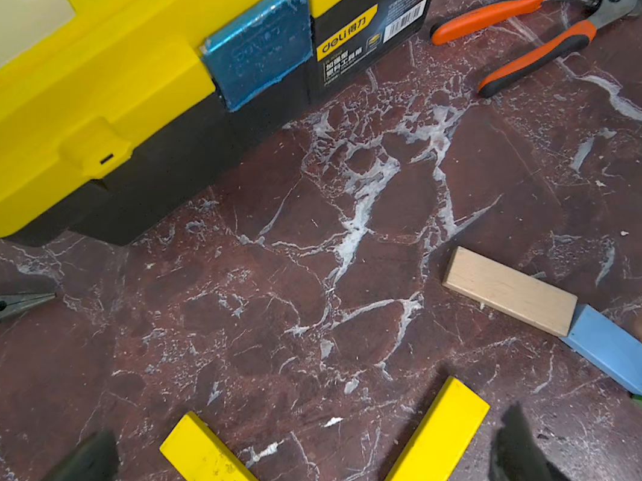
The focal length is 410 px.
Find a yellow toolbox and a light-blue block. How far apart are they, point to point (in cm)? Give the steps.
Yellow toolbox: pixel (102, 17), depth ≈ 18.7 cm
Light-blue block: pixel (616, 353), depth ≈ 28.4 cm
Offset across the image ≈ 36.0 cm
Depth offset = 28.4 - 18.7 = 9.7 cm
Total distance = sqrt(offset across the image^2 + depth offset^2) = sqrt(36.0^2 + 9.7^2) = 37.3 cm
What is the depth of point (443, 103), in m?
0.357
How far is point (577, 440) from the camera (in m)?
0.287
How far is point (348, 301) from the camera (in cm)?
32.3
